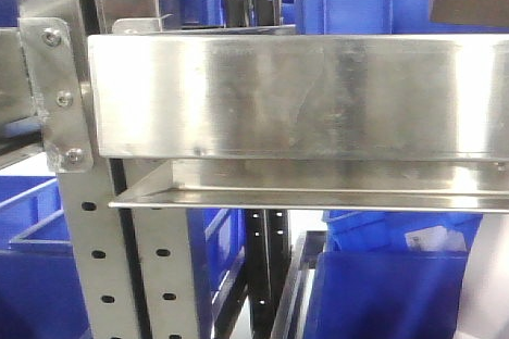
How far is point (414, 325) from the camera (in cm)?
92.9
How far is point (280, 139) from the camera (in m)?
0.303
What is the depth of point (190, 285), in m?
0.509
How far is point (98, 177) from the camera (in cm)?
46.0
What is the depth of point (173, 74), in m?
0.297
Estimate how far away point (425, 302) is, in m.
0.909
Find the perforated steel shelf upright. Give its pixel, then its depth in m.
(141, 316), 0.516 m
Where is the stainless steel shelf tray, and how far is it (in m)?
(491, 123), 0.293 m
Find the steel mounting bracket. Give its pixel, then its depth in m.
(51, 63), 0.422 m
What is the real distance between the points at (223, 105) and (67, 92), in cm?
20.2
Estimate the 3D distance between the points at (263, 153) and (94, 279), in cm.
28.9
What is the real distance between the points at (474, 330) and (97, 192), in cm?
67.4
